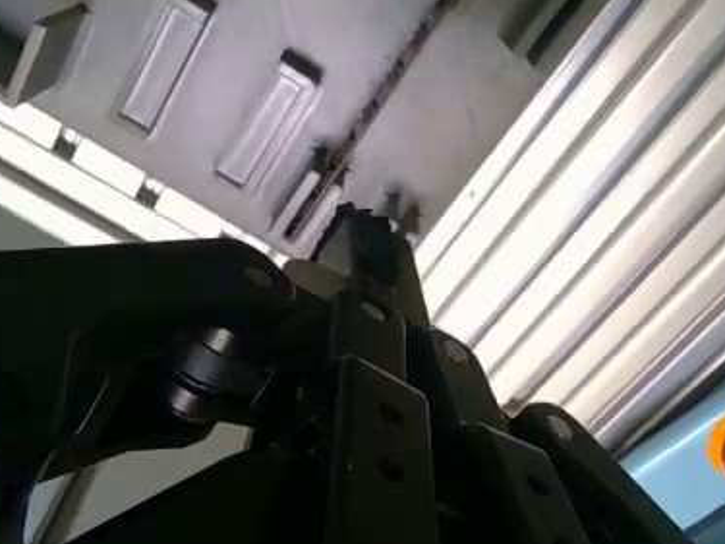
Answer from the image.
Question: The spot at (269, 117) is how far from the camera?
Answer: 29.8 cm

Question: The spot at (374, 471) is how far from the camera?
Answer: 8.0 cm

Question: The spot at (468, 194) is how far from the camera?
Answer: 32.4 cm

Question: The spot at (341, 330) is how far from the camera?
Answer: 11.4 cm

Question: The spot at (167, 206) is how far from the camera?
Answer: 33.1 cm

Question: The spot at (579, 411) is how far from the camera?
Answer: 37.3 cm

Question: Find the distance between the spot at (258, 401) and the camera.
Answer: 10.8 cm

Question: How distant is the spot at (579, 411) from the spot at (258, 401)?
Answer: 29.4 cm

